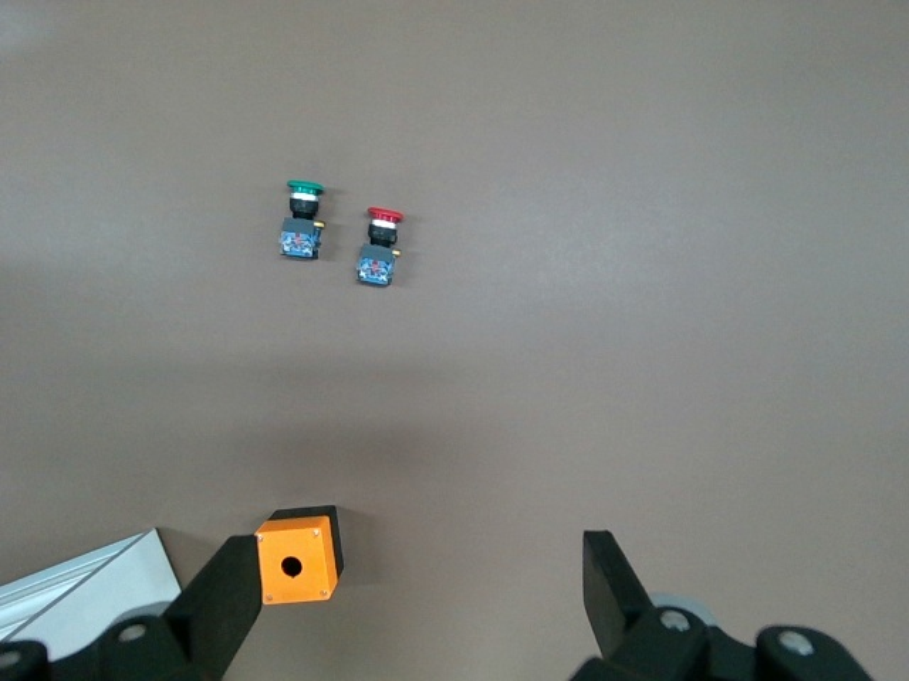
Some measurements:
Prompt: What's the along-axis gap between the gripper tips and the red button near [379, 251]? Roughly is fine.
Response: Approximately 17 in.

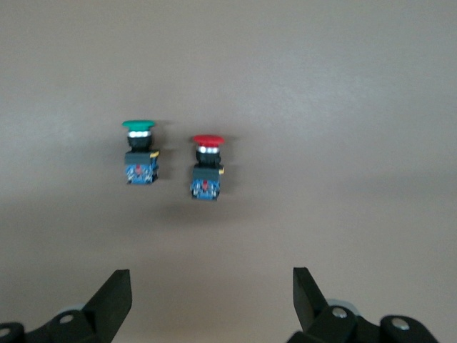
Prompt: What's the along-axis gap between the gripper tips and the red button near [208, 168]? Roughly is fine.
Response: Approximately 7 in.

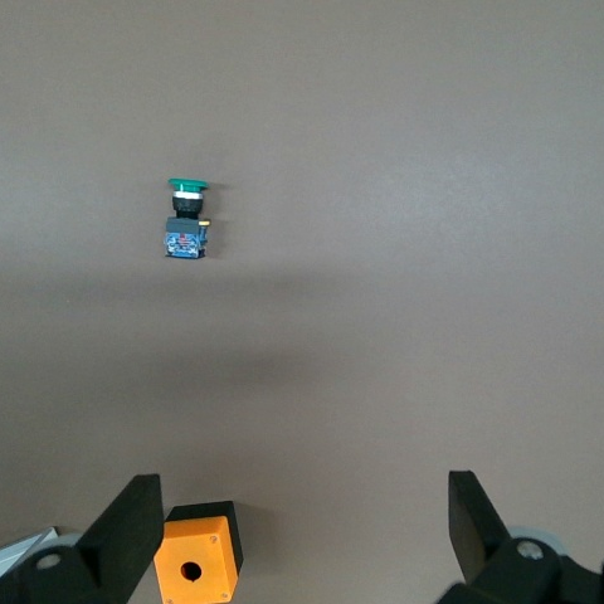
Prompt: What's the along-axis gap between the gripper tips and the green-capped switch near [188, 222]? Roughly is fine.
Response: Approximately 13 in.

